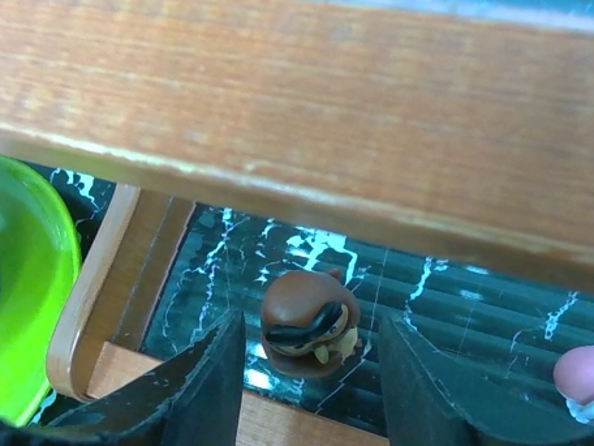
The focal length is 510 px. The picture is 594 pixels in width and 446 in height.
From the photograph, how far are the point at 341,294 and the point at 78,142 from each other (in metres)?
0.102

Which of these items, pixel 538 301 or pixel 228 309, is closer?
pixel 538 301

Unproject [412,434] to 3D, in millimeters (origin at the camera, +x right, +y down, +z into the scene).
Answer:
(22, 41, 95)

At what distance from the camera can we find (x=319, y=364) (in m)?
0.145

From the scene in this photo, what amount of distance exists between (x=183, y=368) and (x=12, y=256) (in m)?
0.168

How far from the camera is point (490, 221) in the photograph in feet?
0.126

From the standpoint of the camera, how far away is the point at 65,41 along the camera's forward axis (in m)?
0.054

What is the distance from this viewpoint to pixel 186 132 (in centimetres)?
4.7

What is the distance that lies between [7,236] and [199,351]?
16.3cm

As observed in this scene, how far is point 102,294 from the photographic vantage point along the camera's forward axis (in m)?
0.180

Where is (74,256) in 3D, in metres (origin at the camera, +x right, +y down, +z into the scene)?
(-0.091, 0.014, 0.212)

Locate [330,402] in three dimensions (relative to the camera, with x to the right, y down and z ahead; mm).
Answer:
(12, 67, 185)

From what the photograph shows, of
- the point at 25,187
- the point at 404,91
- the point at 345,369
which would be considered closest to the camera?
the point at 404,91

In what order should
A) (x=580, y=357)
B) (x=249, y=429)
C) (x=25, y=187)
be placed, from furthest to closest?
1. (x=25, y=187)
2. (x=249, y=429)
3. (x=580, y=357)

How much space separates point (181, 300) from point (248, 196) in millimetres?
176

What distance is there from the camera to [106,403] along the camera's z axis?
3.29 inches

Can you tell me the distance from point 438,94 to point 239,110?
17mm

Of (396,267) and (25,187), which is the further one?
(25,187)

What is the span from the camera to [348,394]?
0.607 ft

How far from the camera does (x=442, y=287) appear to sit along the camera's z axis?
193 millimetres

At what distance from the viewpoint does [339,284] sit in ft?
0.477

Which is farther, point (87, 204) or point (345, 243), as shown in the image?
point (87, 204)
